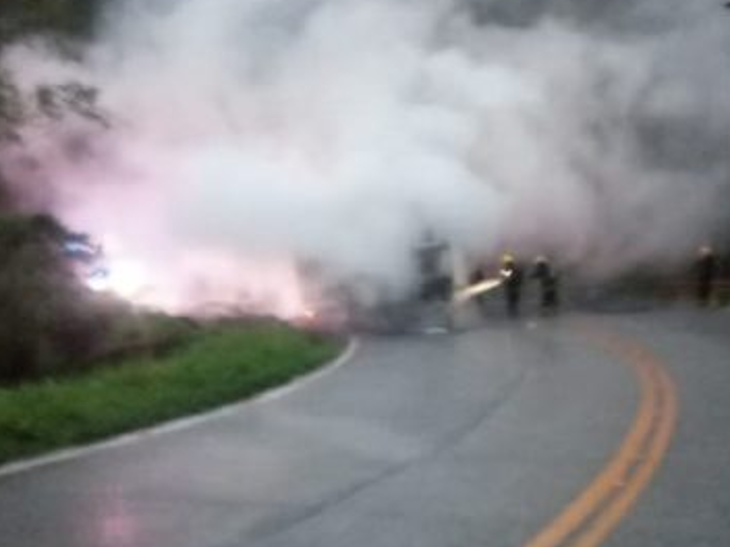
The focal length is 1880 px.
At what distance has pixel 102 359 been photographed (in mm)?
25004

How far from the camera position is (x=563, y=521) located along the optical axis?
11271 millimetres

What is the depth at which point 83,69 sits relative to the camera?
132 ft

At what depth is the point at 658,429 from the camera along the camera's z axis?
16.4 meters

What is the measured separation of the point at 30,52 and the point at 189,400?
1079 inches

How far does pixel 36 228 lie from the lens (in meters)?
24.4

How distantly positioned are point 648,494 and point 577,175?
29.8 metres

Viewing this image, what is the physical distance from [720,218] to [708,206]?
0.92m

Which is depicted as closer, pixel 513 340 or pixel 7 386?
pixel 7 386

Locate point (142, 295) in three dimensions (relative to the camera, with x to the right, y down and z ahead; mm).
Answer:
(-3600, 353, 30488)

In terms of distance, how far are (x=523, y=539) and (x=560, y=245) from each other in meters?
34.4

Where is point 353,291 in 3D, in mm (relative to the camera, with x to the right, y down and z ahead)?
(-193, 302, 32093)

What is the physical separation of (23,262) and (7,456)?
9.86m

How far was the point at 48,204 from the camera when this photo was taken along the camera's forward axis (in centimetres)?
3609

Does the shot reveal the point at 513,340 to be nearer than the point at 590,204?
Yes

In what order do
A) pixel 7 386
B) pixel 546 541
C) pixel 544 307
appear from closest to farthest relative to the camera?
1. pixel 546 541
2. pixel 7 386
3. pixel 544 307

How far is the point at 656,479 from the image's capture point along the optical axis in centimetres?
1315

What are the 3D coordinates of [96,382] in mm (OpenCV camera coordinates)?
(-2684, 1090, 18875)

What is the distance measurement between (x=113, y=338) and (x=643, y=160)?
23003 mm

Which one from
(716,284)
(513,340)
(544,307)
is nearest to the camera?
(513,340)

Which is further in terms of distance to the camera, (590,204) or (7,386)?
(590,204)

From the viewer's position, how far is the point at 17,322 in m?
23.5

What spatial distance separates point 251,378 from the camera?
20554 millimetres
